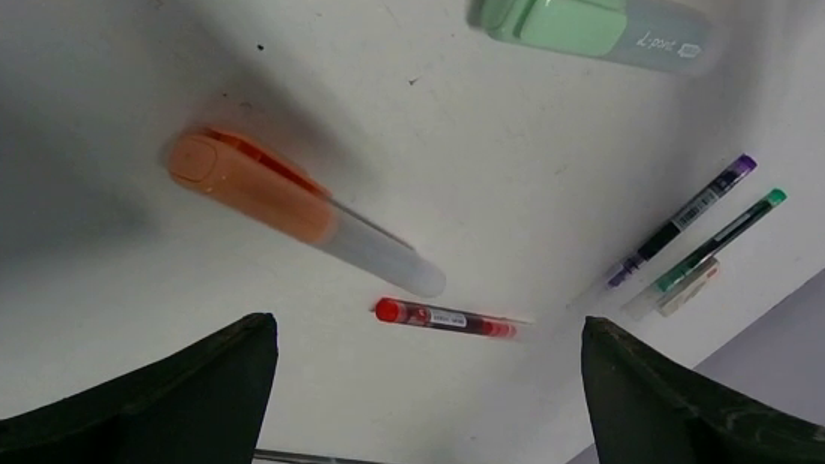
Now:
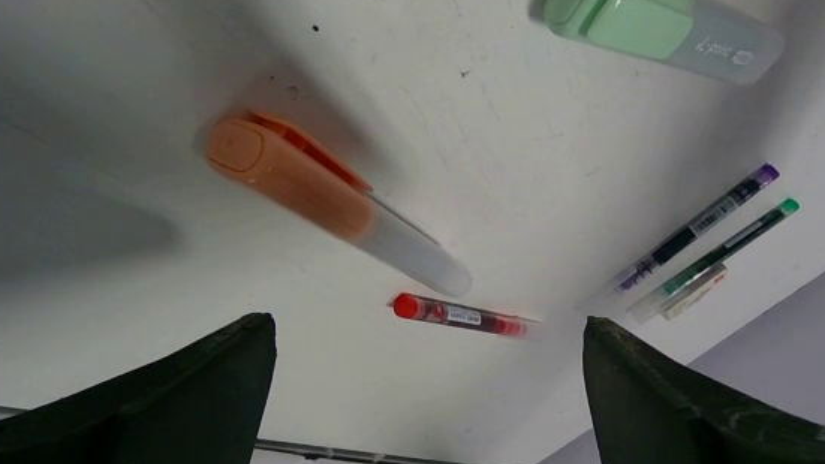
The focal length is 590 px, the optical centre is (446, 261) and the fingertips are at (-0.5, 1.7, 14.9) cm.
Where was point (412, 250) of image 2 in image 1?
[379, 253]
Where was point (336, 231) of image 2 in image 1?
[298, 236]
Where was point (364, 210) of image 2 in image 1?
[323, 215]
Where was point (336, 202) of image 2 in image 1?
[294, 208]
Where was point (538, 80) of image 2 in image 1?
[487, 83]
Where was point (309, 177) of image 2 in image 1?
[264, 185]
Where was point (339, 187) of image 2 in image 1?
[296, 194]
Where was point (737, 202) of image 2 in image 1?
[717, 194]
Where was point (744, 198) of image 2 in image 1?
[724, 189]
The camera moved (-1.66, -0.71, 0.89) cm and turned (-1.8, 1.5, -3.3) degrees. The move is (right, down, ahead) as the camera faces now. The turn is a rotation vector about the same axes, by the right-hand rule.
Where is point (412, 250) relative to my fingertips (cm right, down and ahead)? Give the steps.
Same point in image 1: (379, 253)
Lens distortion: small
With the camera's turn undone = (379, 253) rotated by (1.8, -1.5, 3.3) degrees = (364, 230)
Shift in x = 364 − 412 = -48 px
Pixels from centre = 364 − 446 = -82 px
Depth = (focal length × move right − pixels from centre × move ahead) ÷ shift = (590 × (-1.66) − (-82) × 0.89) ÷ (-48) = (-979.4 − (-72.98)) ÷ (-48) = -906.42 ÷ (-48) = 18.9 cm
Right of the camera = (x − centre x) × depth ÷ focal length = (412 − 446) × 18.9 ÷ 590 = -1.1 cm
Down from the camera = (y − centre y) × depth ÷ focal length = (250 − 261) × 18.9 ÷ 590 = -0.4 cm
From the fingertips = (right, down, depth) − fingertips = (-1.1, -0.4, 18.9) − (-0.5, 1.7, 14.9) = (-0.6, -2.1, 4.0) cm
Between the fingers? no
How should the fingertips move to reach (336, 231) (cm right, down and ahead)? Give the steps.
Same point in image 1: (298, 236)
Lens distortion: small
With the camera's turn undone = (298, 236) rotated by (1.8, -1.5, 3.3) degrees = (283, 208)
Shift in x = 283 − 336 = -53 px
Pixels from centre = 283 − 446 = -163 px
Depth = (focal length × move right − pixels from centre × move ahead) ÷ shift = (590 × (-1.66) − (-163) × 0.89) ÷ (-53) = (-979.4 − (-145.07)) ÷ (-53) = -834.33 ÷ (-53) = 15.7 cm
Right of the camera = (x − centre x) × depth ÷ focal length = (336 − 446) × 15.7 ÷ 590 = -2.9 cm
Down from the camera = (y − centre y) × depth ÷ focal length = (231 − 261) × 15.7 ÷ 590 = -0.8 cm
From the fingertips = (right, down, depth) − fingertips = (-2.9, -0.8, 15.7) − (-0.5, 1.7, 14.9) = (-2.4, -2.5, 0.8) cm
Between the fingers? no
